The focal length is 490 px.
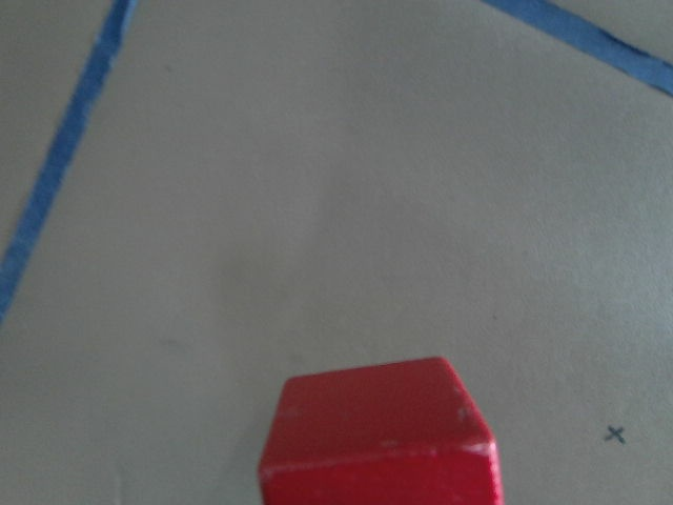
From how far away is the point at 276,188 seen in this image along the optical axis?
0.603ft

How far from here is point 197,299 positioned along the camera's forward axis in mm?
188

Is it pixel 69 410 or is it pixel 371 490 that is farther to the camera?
pixel 69 410

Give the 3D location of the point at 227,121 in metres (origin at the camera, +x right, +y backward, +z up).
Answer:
(-0.041, -0.182, 0.049)

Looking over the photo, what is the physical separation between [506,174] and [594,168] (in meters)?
0.032

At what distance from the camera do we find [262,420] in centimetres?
19.1

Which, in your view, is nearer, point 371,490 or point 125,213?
point 371,490

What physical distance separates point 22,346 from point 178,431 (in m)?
0.071

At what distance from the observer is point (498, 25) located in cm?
17.6

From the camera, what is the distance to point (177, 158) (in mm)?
184

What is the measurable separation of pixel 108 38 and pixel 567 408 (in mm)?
223

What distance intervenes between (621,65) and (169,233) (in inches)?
7.00

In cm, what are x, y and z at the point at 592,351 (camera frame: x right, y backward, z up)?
(9.6, -18.3, -3.8)

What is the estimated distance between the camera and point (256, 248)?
0.186 metres

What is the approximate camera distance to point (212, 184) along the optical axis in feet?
0.605

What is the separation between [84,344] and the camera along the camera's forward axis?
0.191m

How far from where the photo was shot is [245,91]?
7.14 inches

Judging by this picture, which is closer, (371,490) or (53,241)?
(371,490)

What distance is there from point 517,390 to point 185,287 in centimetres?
13.4

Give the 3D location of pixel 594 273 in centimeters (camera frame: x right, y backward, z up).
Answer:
(9.6, -18.1, -0.8)
